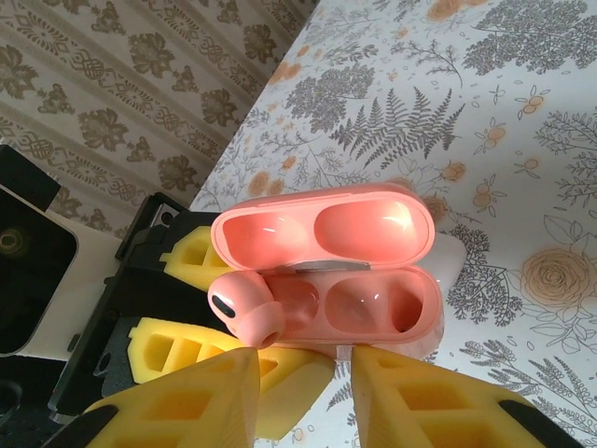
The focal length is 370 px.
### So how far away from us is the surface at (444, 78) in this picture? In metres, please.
About 0.362 metres.

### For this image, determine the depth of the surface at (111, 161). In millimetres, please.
About 591 millimetres.

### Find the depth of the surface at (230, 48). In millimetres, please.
About 644 millimetres.

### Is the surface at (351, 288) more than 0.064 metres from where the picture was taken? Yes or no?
Yes.

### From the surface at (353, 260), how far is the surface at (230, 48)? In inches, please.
About 25.6 inches.

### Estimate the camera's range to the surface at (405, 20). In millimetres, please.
About 442 millimetres.

